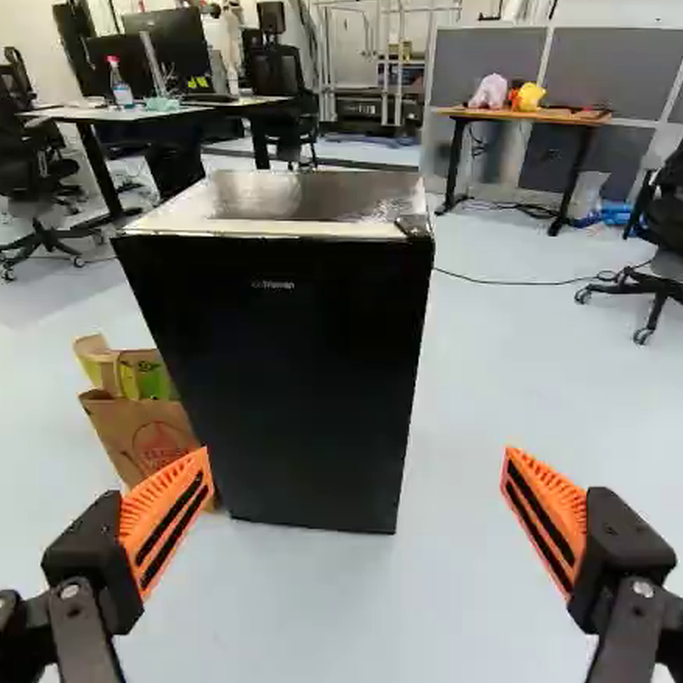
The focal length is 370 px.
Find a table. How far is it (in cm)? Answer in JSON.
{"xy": [556, 115], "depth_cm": 229.7}
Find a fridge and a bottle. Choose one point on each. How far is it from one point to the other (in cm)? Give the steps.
Fridge: pixel (277, 346), depth ≈ 60.4 cm
Bottle: pixel (122, 92), depth ≈ 205.4 cm
Difference in the image plane ≈ 194.3 cm
Depth difference = 205.4 - 60.4 = 145.0 cm
Straight-line distance = sqrt(difference in the image plane^2 + depth difference^2) = sqrt(194.3^2 + 145.0^2) = 242.4 cm
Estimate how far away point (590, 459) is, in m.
1.15
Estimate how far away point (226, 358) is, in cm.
63.4
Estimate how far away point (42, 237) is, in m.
2.38
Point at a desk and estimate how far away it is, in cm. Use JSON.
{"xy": [75, 115], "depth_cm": 184.5}
